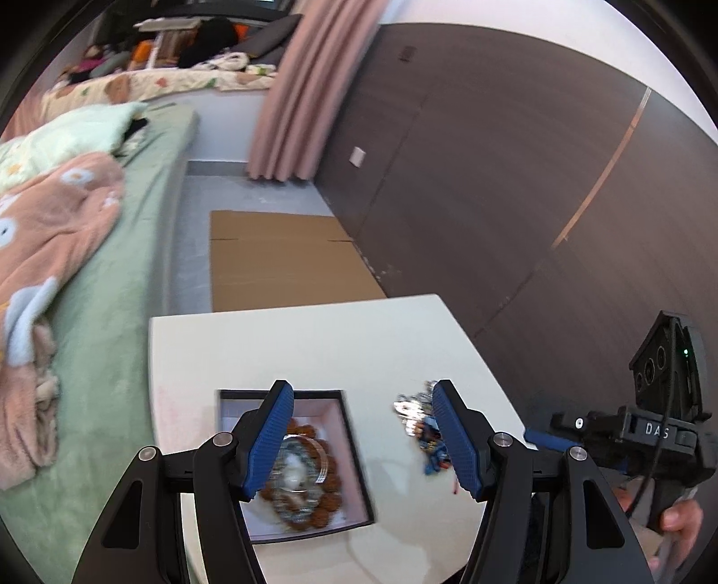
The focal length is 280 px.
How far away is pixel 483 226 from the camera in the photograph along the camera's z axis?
2.449 ft

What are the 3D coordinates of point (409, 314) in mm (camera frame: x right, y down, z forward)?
(74, 4, 419)

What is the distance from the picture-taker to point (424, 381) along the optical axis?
34.4 cm

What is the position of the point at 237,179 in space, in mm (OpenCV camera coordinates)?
(-741, -798, 1401)

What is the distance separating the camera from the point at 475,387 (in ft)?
1.199

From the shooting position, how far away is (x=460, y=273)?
83.9 cm

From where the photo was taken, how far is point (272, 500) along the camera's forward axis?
0.172 metres

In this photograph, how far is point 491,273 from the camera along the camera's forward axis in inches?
29.27

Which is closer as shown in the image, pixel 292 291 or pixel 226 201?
pixel 292 291

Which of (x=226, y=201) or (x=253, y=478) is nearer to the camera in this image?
(x=253, y=478)

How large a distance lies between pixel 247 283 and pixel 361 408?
0.794 m

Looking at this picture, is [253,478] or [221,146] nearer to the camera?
[253,478]

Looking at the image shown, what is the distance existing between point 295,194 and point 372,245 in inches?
26.28

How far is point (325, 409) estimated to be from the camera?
237 mm

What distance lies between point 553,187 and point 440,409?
738 mm

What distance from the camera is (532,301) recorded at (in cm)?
64.0

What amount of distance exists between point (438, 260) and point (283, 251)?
2.067ft

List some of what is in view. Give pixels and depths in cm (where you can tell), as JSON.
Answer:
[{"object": "black-rimmed box", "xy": [354, 449], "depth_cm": 19.8}, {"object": "white table", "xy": [313, 342], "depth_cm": 32.1}, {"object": "beaded bracelet", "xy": [309, 476]}]
